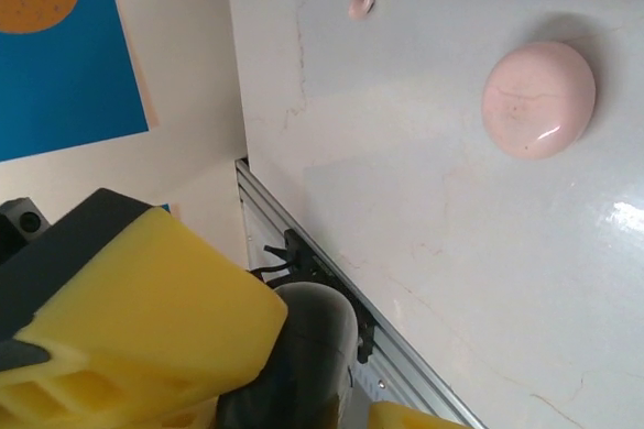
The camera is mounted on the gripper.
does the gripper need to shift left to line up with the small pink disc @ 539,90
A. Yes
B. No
B
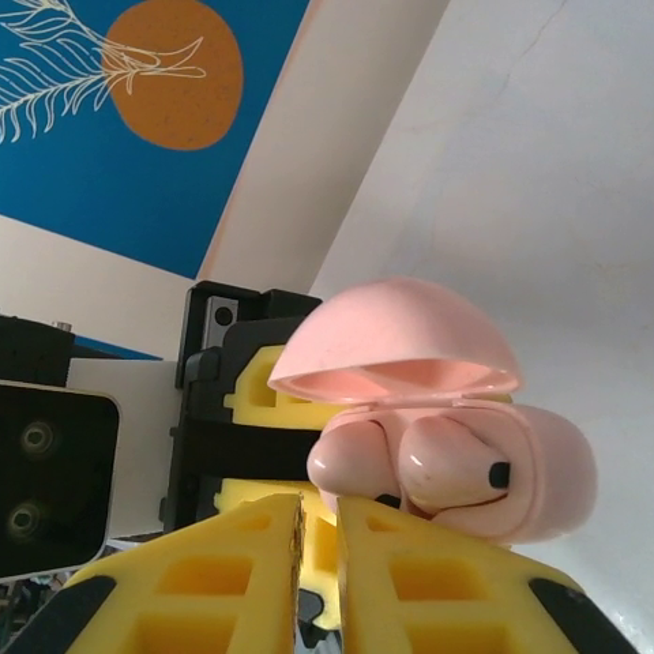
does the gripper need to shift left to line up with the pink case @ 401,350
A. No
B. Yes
A
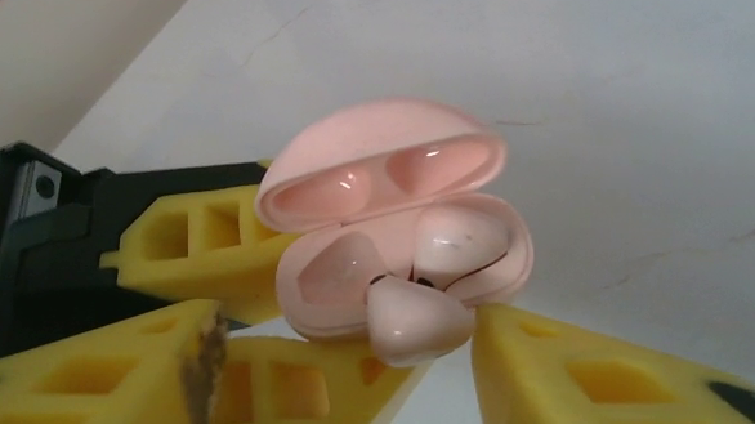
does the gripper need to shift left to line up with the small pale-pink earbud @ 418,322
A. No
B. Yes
A
